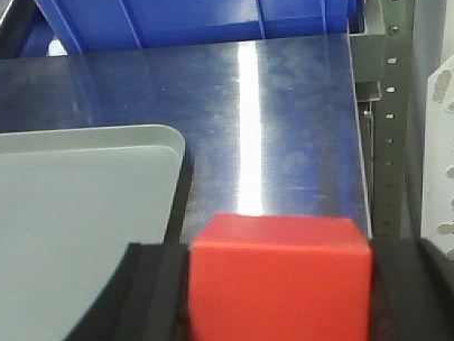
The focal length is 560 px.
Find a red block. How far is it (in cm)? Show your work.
Position in the image: (278, 301)
Opposite edges: (189, 314), (367, 318)
Size in the image = √((367 − 189)² + (318 − 314)²) = 178 px
Actual size ≈ 3.2 cm
Depth = focal length × actual size ÷ size in the image = 560 × 3.2 ÷ 178 = 10.1 cm
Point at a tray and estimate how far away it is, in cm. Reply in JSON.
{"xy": [31, 214], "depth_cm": 42.5}
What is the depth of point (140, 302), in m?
0.094
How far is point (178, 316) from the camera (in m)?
0.095
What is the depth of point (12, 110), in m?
0.540
